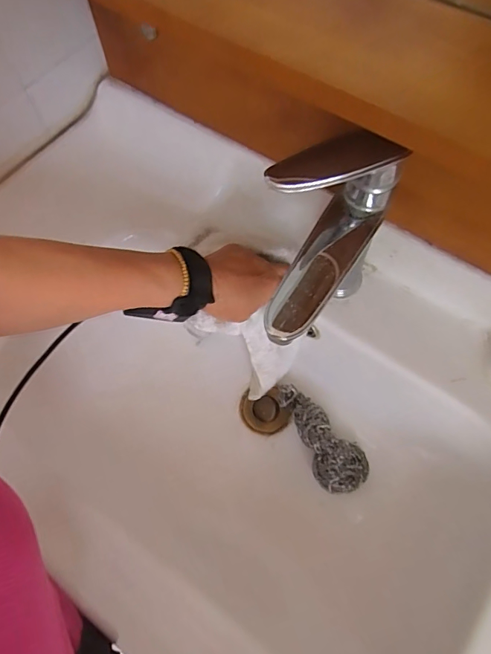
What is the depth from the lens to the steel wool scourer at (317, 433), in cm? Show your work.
Opposite edges: (291, 385), (343, 493)
Real size parallel to the image plane ≈ 14.1 cm
Size in pixels = √((343 − 291)² + (493 − 385)²) = 120 px
Focal length ≈ 440 px
Distance = focal length × real size / size in pixels = 440 × 14.1 / 120 = 51.7 cm
